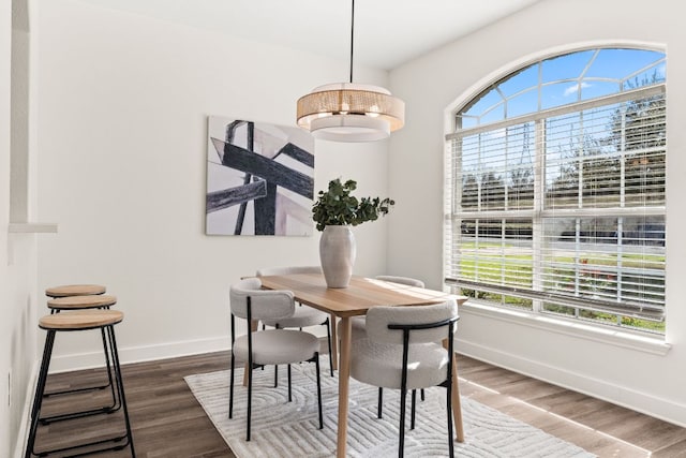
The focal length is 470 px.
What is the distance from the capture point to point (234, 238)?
13.7 feet

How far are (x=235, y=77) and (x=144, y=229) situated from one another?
154 cm

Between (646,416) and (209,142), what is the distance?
369cm

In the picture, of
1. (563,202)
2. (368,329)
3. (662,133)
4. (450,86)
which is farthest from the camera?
(450,86)

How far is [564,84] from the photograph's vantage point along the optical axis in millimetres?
3412

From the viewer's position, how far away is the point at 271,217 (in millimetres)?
4312

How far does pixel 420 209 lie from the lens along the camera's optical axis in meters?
4.57

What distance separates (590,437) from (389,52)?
3543 millimetres

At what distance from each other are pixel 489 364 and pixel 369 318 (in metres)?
2.25

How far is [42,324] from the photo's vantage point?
1875mm

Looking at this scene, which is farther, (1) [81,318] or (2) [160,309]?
(2) [160,309]

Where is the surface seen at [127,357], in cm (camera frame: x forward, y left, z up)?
(372, 171, -102)

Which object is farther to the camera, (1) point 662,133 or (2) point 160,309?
(2) point 160,309

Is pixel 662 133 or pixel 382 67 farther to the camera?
pixel 382 67

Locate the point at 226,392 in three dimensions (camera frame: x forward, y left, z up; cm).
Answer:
(304, 75, -105)

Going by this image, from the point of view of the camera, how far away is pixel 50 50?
11.2 ft

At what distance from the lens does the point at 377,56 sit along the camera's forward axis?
15.1ft

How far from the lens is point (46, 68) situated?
3410 mm

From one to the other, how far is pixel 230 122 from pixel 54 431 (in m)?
2.64

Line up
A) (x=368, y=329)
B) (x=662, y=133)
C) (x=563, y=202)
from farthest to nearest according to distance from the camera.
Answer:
(x=563, y=202)
(x=662, y=133)
(x=368, y=329)

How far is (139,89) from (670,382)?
13.7 feet

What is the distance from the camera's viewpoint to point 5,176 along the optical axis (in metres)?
1.58

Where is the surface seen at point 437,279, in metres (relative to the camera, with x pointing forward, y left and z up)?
(4.35, -0.88, -0.47)
